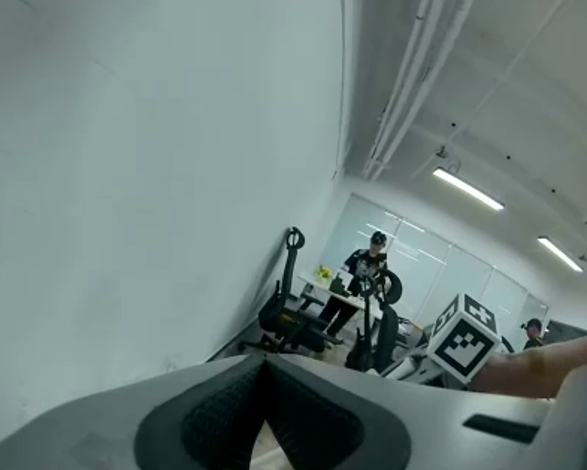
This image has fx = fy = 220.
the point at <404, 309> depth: 393 centimetres.
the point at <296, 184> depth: 141 centimetres.
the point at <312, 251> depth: 414 centimetres.
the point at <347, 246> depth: 414 centimetres.
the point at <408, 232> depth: 404 centimetres.
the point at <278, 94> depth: 70 centimetres.
